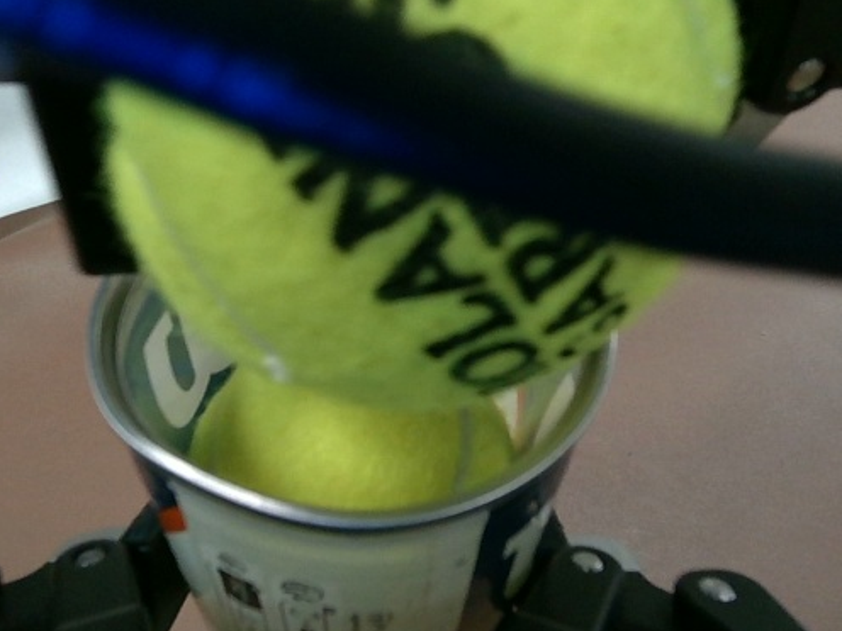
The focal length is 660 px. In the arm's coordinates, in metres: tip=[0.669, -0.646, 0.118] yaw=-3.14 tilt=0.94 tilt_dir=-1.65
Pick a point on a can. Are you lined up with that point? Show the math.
Can: pixel (360, 575)
Where the gripper would land if lowered straight down: below the picture
Gap right in the picture ≈ -0.002 m
Gap up in the picture ≈ -0.044 m, after correcting for the viewing angle (in raw pixels, the point is above the landing spot)
Picture right, in the arm's axes = (cos(yaw), sin(yaw)) = (cos(-3.14), sin(-3.14)) = (-1.000, -0.002)
Picture up, in the arm's axes = (-sin(yaw), cos(yaw)) = (0.002, -1.000)
Move = gap right * picture right + gap up * picture up = -0.002 * (-1.000, -0.002) + (-0.044) * (0.002, -1.000) = (0.002, 0.044) m
New position = tip + move = (0.669, -0.646) + (0.002, 0.044) = (0.671, -0.602) m
Length of the move = sqrt(0.002^2 + 0.044^2) = 0.044 m
Lined up (within 0.02 m)? 0.044 >= 0.02, so no
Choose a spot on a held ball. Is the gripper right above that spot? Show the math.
Held ball: pixel (377, 248)
Where the gripper would land if lowered straight down: below the picture
Gap right in the picture ≈ -0.003 m
Gap up in the picture ≈ -0.032 m, after correcting for the viewing angle (in raw pixels, the point is above the landing spot)
Picture right, in the arm's axes = (cos(yaw), sin(yaw)) = (cos(-3.14), sin(-3.14)) = (-1.000, -0.002)
Picture up, in the arm's axes = (-sin(yaw), cos(yaw)) = (0.002, -1.000)
Move = gap right * picture right + gap up * picture up = -0.003 * (-1.000, -0.002) + (-0.032) * (0.002, -1.000) = (0.003, 0.032) m
New position = tip + move = (0.669, -0.646) + (0.003, 0.032) = (0.672, -0.614) m
Length of the move = sqrt(0.003^2 + 0.032^2) = 0.032 m
Lined up (within 0.02 m)? 0.032 >= 0.02, so no
